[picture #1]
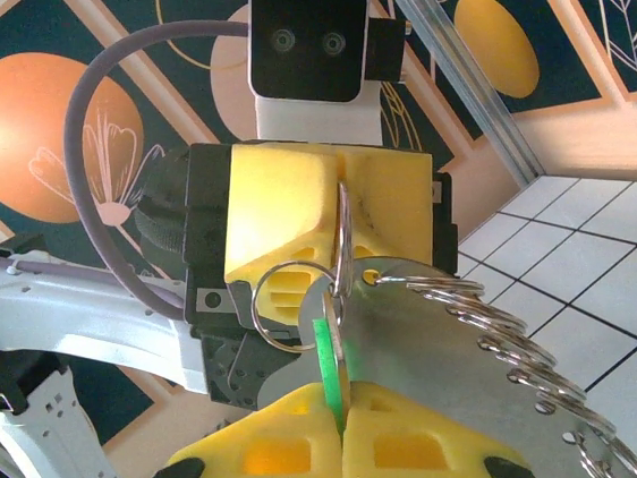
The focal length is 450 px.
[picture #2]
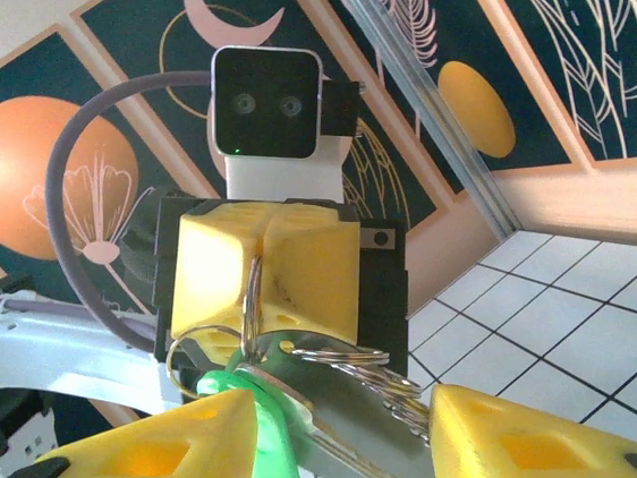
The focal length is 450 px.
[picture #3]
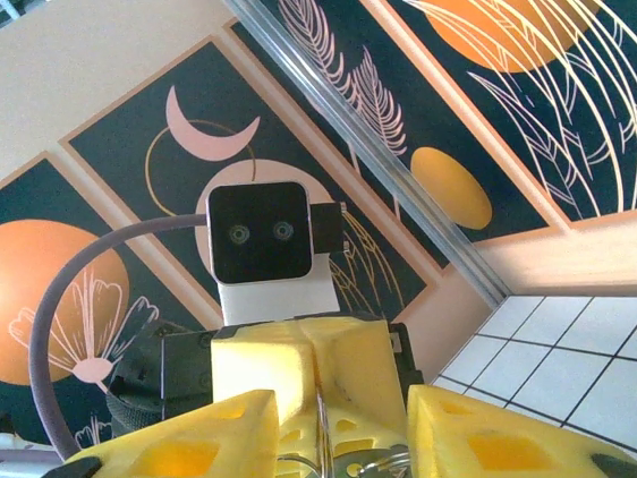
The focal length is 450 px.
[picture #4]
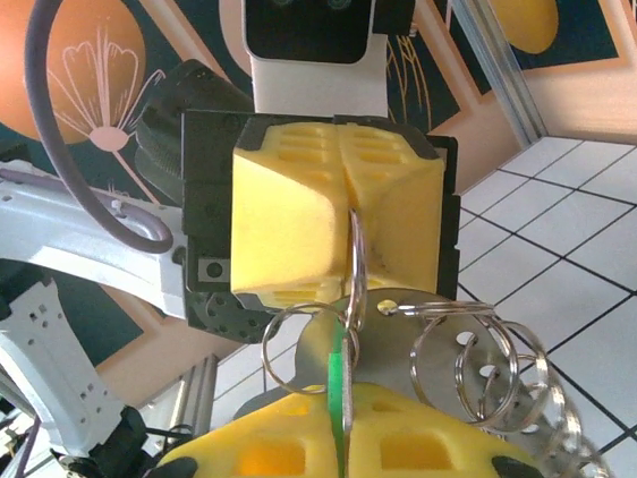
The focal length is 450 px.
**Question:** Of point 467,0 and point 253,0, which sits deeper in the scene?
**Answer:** point 467,0

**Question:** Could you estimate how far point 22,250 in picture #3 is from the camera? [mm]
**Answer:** 726 mm

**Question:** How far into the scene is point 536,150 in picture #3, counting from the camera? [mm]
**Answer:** 553 mm

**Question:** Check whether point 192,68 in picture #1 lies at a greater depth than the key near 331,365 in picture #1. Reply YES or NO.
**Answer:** YES

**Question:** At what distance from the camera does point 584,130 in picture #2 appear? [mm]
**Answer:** 540 mm

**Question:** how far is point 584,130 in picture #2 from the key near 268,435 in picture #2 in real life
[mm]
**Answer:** 579 mm

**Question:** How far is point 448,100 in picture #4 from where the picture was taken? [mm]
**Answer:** 785 mm

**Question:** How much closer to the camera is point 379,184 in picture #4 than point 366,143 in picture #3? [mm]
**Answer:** 751 mm

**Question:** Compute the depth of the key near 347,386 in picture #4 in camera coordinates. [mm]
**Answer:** 78 mm

